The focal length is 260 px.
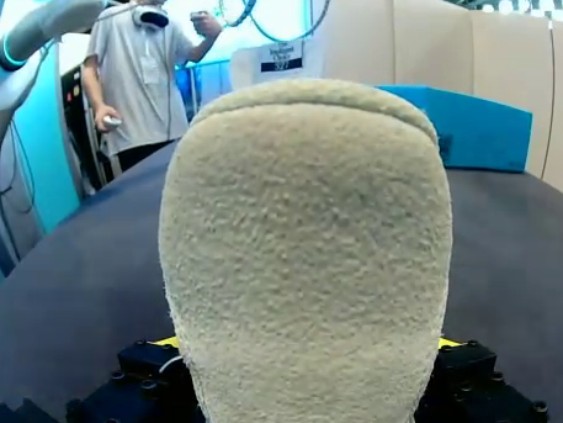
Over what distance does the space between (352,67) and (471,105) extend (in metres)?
1.70

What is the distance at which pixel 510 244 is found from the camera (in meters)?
0.18

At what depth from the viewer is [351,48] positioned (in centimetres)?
167.0

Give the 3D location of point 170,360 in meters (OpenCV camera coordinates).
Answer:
(-0.035, 0.043, 0.063)

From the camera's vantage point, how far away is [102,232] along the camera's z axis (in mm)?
282

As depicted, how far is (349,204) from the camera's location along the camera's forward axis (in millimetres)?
50

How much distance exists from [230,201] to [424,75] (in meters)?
2.30

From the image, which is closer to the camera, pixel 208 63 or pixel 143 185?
pixel 143 185

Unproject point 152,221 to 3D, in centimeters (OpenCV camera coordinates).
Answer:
(-16.0, 0.9, 29.2)

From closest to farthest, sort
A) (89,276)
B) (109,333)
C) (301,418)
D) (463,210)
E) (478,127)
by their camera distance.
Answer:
1. (301,418)
2. (109,333)
3. (89,276)
4. (463,210)
5. (478,127)

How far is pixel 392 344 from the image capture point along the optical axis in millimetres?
51

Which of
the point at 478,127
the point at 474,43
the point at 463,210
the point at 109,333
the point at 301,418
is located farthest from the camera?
the point at 474,43

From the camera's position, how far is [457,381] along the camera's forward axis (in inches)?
1.93

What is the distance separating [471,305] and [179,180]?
18.0 cm

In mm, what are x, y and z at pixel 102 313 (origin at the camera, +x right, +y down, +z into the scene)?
(-142, 74, 155)

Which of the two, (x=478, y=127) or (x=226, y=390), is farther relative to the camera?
(x=478, y=127)

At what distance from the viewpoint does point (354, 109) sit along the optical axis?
2.10 inches

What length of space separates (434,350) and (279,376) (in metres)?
0.04

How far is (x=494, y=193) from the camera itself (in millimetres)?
291

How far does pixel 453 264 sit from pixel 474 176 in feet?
0.94

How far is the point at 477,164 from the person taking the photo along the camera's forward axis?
387 mm

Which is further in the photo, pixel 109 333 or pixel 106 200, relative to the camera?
pixel 106 200

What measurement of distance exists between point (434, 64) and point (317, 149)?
7.676ft
